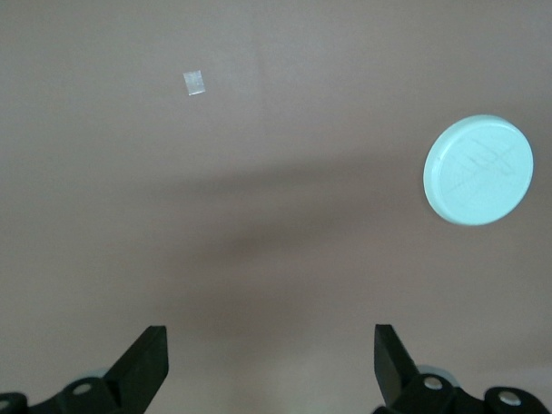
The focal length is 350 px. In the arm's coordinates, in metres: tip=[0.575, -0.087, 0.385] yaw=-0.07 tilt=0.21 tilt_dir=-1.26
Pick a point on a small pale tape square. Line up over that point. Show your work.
Small pale tape square: pixel (192, 83)
Going straight down, the gripper lands at: (266, 170)
Gap right in the picture ~ -0.098 m
Gap up in the picture ~ 0.130 m
Picture right, in the arm's axes = (cos(yaw), sin(yaw)) = (cos(-0.07), sin(-0.07)) = (0.998, -0.070)
Picture up, in the arm's axes = (-sin(yaw), cos(yaw)) = (0.070, 0.998)
Move = gap right * picture right + gap up * picture up = -0.098 * (0.998, -0.070) + 0.130 * (0.070, 0.998) = (-0.089, 0.137) m
Target = tip + move = (0.575, -0.087) + (-0.089, 0.137) = (0.486, 0.050) m
Length of the move = sqrt((-0.089)**2 + 0.137**2) = 0.163 m
Lined up before the move (within 0.02 m)? 0.163 >= 0.02, so no
